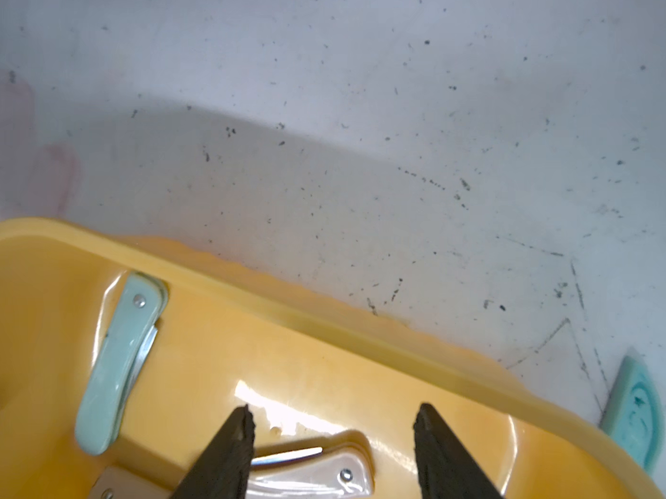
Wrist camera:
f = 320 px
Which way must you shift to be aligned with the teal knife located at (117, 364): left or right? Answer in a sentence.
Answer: That's left.
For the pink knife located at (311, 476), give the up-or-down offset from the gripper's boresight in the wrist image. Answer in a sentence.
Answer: The pink knife located at (311, 476) is 7 cm down.
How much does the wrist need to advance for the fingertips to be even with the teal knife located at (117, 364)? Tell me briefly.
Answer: Approximately 5 cm.
